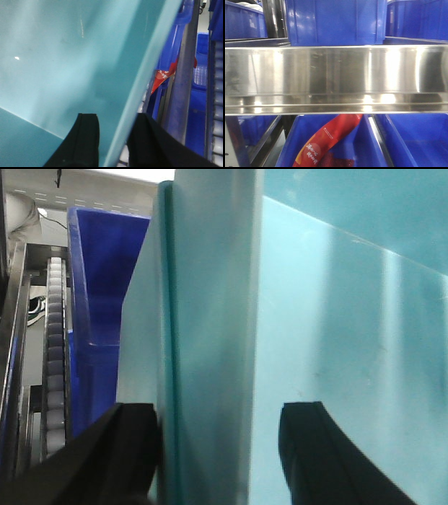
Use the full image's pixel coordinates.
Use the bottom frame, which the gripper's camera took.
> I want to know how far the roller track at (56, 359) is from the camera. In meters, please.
0.567
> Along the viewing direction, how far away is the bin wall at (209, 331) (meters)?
0.108
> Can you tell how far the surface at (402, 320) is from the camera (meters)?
0.269
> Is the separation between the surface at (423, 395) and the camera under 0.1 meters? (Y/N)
N
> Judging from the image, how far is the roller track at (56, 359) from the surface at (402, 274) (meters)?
0.504
